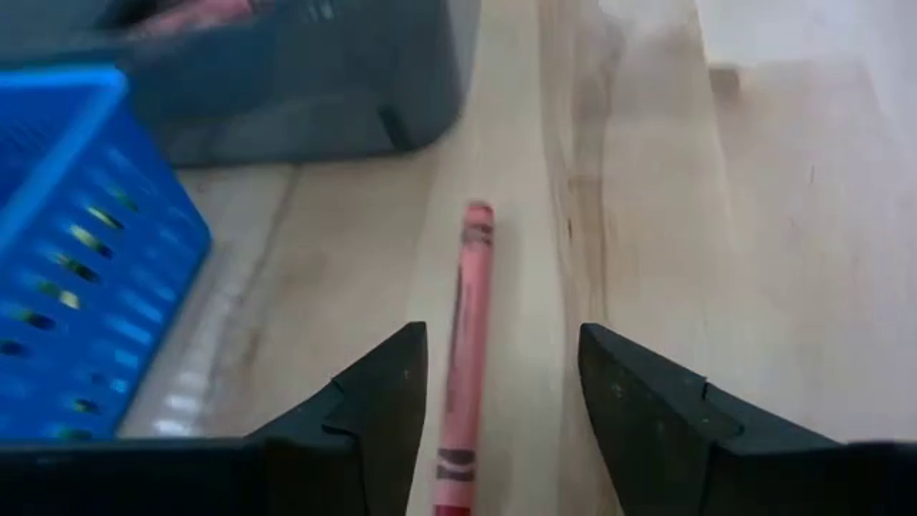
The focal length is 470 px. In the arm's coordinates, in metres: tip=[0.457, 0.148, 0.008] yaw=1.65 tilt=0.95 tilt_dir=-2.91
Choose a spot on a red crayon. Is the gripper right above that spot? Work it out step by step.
Red crayon: pixel (456, 460)
Spot straight below the gripper: (511, 358)
Error right in the picture ≈ -0.013 m
Error up in the picture ≈ -0.024 m
Picture right, in the arm's axes = (cos(yaw), sin(yaw)) = (cos(1.65), sin(1.65)) = (-0.079, 0.997)
Picture up, in the arm's axes = (-sin(yaw), cos(yaw)) = (-0.997, -0.079)
Move = error right × picture right + error up × picture up = -0.013 × (-0.079, 0.997) + (-0.024) × (-0.997, -0.079) = (0.025, -0.011) m
Goal = tip + move = (0.457, 0.148) + (0.025, -0.011) = (0.482, 0.137) m
Distance to move = √(0.025² + (-0.011)²) = 0.027 m
Lined up (within 0.02 m)? 0.027 ≥ 0.02, so no
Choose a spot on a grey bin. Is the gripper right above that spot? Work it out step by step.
Grey bin: pixel (330, 79)
Spot straight below the gripper: (511, 358)
Error right in the picture ≈ -0.042 m
Error up in the picture ≈ 0.073 m
Picture right, in the arm's axes = (cos(yaw), sin(yaw)) = (cos(1.65), sin(1.65)) = (-0.079, 0.997)
Picture up, in the arm's axes = (-sin(yaw), cos(yaw)) = (-0.997, -0.079)
Move = error right × picture right + error up × picture up = -0.042 × (-0.079, 0.997) + 0.073 × (-0.997, -0.079) = (-0.069, -0.048) m
Goal = tip + move = (0.457, 0.148) + (-0.069, -0.048) = (0.388, 0.100) m
Distance to move = √((-0.069)² + (-0.048)²) = 0.084 m
Lined up (within 0.02 m)? 0.084 ≥ 0.02, so no
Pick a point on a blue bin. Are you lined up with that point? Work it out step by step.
Blue bin: pixel (103, 228)
Spot straight below the gripper: (511, 358)
Error right in the picture ≈ -0.094 m
Error up in the picture ≈ 0.027 m
Picture right, in the arm's axes = (cos(yaw), sin(yaw)) = (cos(1.65), sin(1.65)) = (-0.079, 0.997)
Picture up, in the arm's axes = (-sin(yaw), cos(yaw)) = (-0.997, -0.079)
Move = error right × picture right + error up × picture up = -0.094 × (-0.079, 0.997) + 0.027 × (-0.997, -0.079) = (-0.019, -0.096) m
Goal = tip + move = (0.457, 0.148) + (-0.019, -0.096) = (0.438, 0.052) m
Distance to move = √((-0.019)² + (-0.096)²) = 0.098 m
Lined up (within 0.02 m)? 0.098 ≥ 0.02, so no
